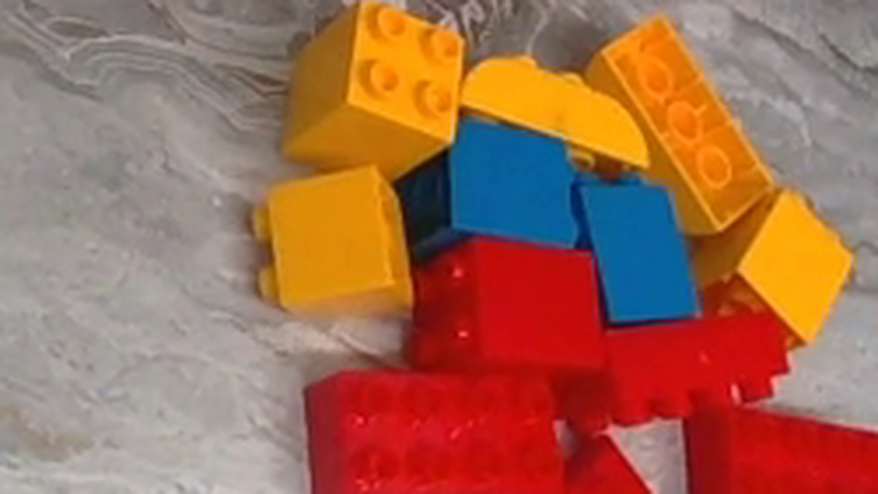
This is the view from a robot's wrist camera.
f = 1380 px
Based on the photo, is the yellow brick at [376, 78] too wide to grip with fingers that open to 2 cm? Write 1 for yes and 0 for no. 1
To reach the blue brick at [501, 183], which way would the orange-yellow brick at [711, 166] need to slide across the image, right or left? left
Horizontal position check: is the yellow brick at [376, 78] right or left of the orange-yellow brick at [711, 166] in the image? left
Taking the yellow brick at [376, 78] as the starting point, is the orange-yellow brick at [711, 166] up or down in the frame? down
